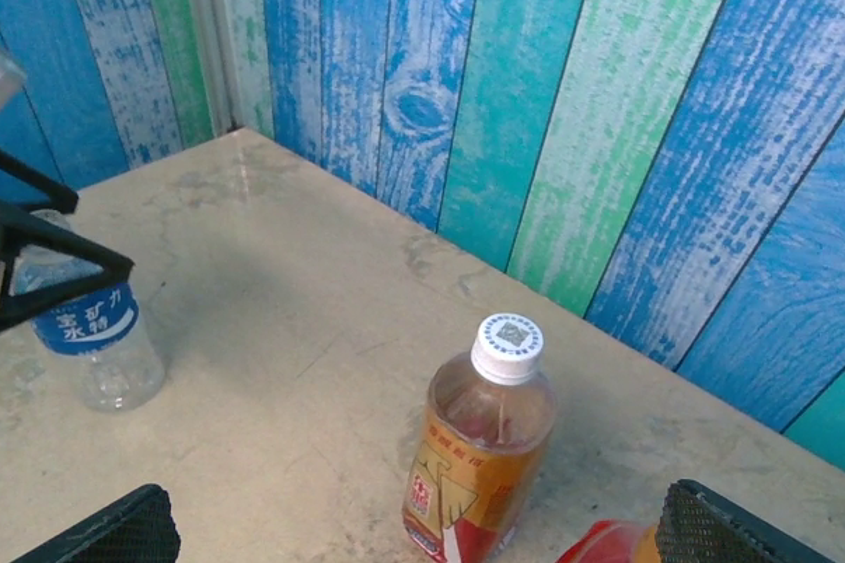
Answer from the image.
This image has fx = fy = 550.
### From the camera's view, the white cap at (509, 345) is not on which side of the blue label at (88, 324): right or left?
left

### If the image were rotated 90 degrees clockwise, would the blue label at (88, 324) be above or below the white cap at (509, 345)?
above

